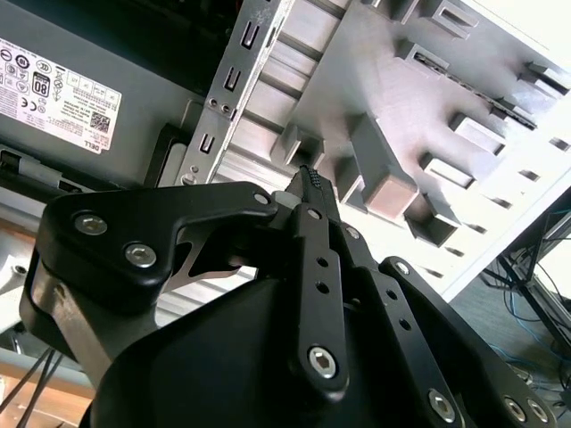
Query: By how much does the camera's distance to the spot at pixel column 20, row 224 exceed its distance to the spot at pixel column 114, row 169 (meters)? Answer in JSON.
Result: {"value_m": 0.222}
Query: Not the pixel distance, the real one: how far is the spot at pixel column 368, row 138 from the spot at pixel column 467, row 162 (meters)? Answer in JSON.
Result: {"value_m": 0.129}
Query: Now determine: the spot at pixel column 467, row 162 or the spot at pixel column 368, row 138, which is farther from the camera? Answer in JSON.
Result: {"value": "spot at pixel column 467, row 162"}
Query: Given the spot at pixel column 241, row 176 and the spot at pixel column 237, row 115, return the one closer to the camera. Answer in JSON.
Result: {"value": "spot at pixel column 237, row 115"}
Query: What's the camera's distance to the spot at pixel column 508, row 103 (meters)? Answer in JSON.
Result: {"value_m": 0.319}
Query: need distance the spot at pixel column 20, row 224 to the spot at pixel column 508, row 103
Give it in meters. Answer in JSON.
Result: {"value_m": 0.561}
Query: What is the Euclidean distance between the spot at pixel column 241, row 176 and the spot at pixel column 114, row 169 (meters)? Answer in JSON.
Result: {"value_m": 0.185}
